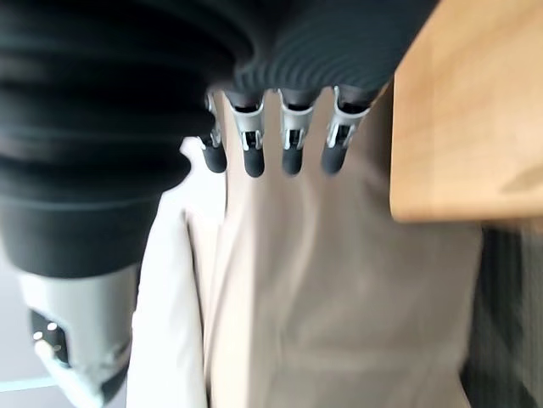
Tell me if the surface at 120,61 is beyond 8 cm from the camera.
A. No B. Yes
A
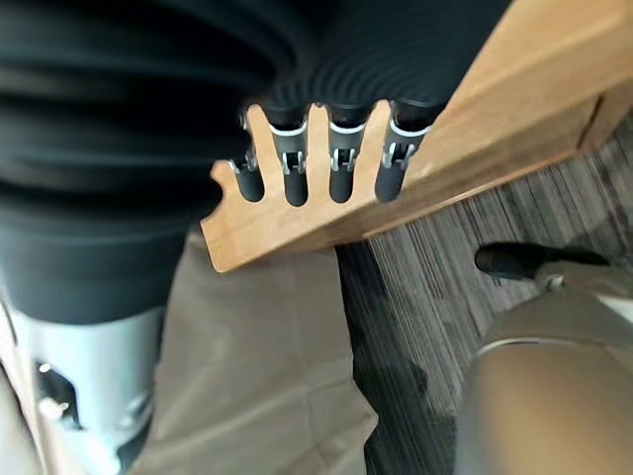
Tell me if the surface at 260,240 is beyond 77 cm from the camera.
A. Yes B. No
B
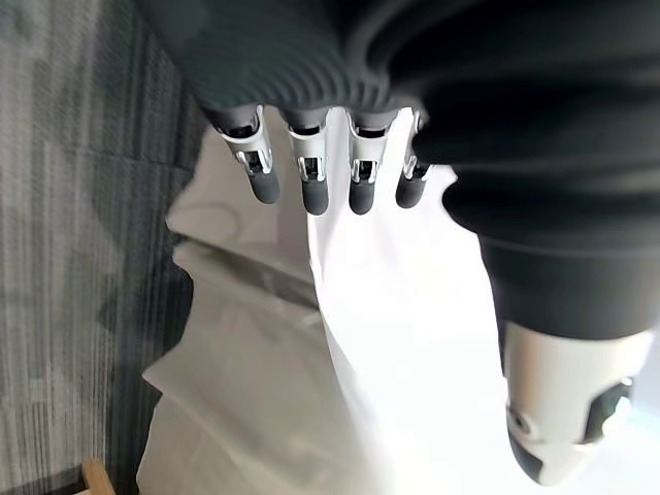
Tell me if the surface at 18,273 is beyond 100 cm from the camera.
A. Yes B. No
B
